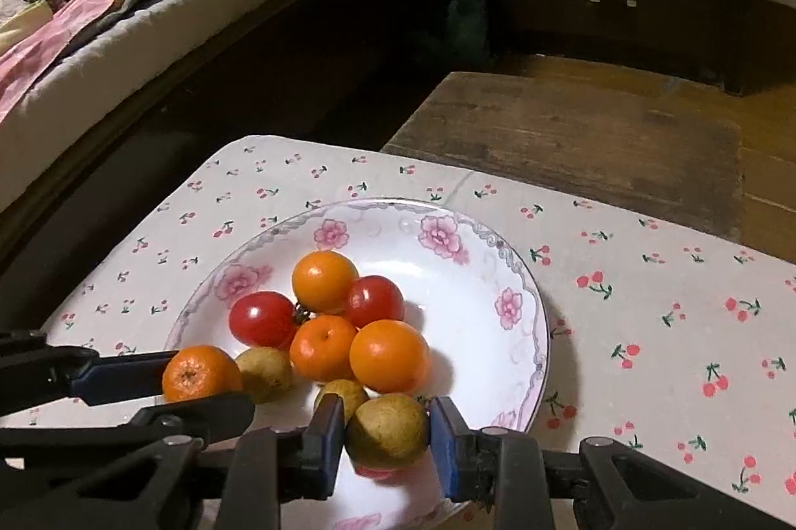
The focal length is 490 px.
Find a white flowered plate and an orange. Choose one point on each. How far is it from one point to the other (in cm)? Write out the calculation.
White flowered plate: at (469, 290), depth ≈ 23.6 cm
Orange: at (390, 358), depth ≈ 20.1 cm
Difference across the image ≈ 4.9 cm
Depth difference = 23.6 − 20.1 = 3.5 cm
Straight-line distance = √(difference across the image² + depth difference²) = √(4.9² + 3.5²) = 6.0 cm
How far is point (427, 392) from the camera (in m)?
0.22
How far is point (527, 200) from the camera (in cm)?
27.6
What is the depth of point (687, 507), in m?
0.06
